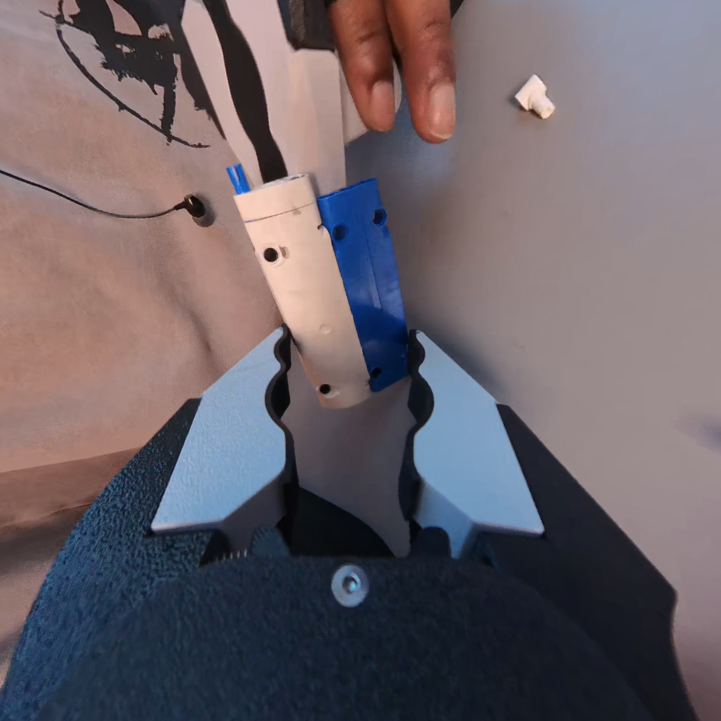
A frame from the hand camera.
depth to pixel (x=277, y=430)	0.081 meters.
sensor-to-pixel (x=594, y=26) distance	0.112 meters.
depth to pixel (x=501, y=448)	0.078 meters.
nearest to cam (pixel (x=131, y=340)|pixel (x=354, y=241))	Pixel (x=354, y=241).
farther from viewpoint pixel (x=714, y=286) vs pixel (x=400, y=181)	Pixel (x=400, y=181).
